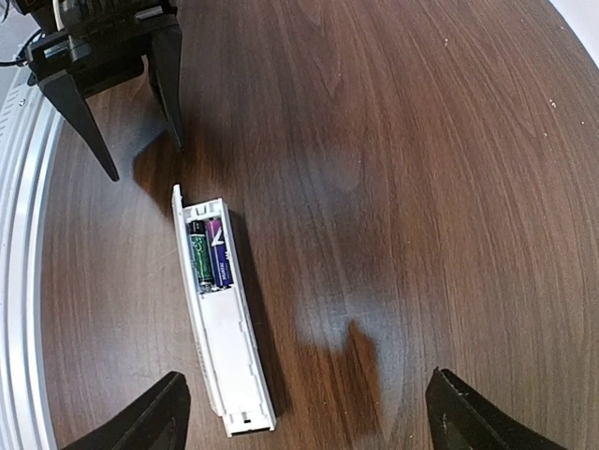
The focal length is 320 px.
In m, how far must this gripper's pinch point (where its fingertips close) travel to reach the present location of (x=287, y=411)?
0.115

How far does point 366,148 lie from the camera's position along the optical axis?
23.8 centimetres

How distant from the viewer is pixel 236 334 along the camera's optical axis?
0.581 ft

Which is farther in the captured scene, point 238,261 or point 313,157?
point 313,157

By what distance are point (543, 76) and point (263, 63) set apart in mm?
323

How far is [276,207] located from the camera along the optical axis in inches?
8.82

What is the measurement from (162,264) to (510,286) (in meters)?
0.262

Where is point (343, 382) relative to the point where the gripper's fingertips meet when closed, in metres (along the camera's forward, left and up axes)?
(0.097, -0.024, -0.050)

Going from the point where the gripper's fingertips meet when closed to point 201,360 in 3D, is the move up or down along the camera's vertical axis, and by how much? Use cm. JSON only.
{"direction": "down", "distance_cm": 3.5}

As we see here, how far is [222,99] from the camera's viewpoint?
0.252m

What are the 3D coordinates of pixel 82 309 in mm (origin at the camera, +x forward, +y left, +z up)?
(200, 173, -68)

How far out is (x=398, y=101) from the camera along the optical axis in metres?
0.252

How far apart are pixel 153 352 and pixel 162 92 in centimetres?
17.3

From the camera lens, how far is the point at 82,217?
222 millimetres

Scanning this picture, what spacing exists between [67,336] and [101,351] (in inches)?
1.45

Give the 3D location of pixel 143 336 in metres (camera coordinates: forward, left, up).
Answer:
(0.197, 0.114, -0.080)

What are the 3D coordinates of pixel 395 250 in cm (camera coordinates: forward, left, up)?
(21.5, -6.4, -1.9)

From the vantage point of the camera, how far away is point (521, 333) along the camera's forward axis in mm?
196

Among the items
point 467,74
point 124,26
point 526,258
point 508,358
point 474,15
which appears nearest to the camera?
point 124,26

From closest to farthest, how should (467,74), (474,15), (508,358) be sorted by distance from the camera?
(508,358)
(467,74)
(474,15)

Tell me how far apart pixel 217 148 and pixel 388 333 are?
18.5 cm

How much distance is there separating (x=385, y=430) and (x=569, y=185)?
27.6cm

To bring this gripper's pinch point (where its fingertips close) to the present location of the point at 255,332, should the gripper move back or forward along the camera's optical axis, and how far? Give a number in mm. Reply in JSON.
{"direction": "forward", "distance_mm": 107}

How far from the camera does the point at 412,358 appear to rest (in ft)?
0.635

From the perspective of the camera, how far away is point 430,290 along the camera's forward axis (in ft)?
0.679

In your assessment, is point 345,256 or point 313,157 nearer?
point 345,256
